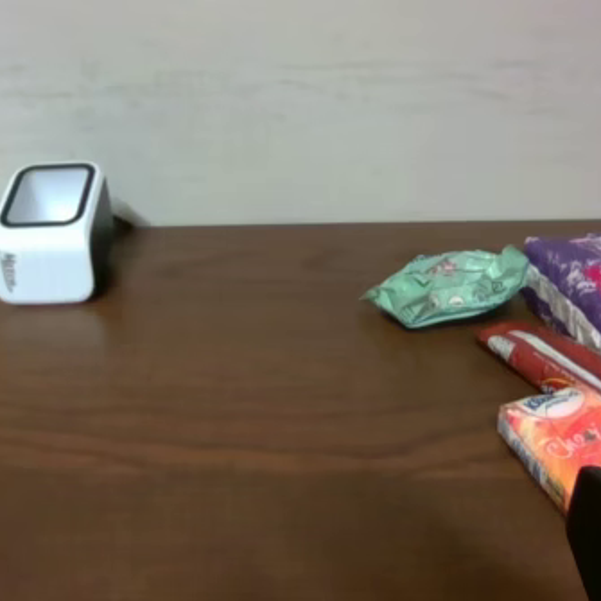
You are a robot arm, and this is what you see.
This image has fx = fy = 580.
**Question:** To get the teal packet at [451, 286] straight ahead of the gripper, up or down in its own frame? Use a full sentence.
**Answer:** In the tool frame, pointing straight at the teal packet at [451, 286] requires the gripper to move down.

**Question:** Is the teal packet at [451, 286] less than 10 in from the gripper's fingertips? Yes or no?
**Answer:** no

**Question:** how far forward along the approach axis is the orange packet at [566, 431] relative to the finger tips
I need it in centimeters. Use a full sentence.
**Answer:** The remaining forward travel before the fingers are even with the orange packet at [566, 431] is 17.7 cm.

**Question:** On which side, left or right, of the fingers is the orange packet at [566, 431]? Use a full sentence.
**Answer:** For alignment with the orange packet at [566, 431], the direction of travel is right.

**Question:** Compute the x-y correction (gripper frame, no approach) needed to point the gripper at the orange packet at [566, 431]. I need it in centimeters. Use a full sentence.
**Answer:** The sideways and vertical offset from the gripper's axis to the orange packet at [566, 431] is 15.6 cm right and 10.5 cm down.

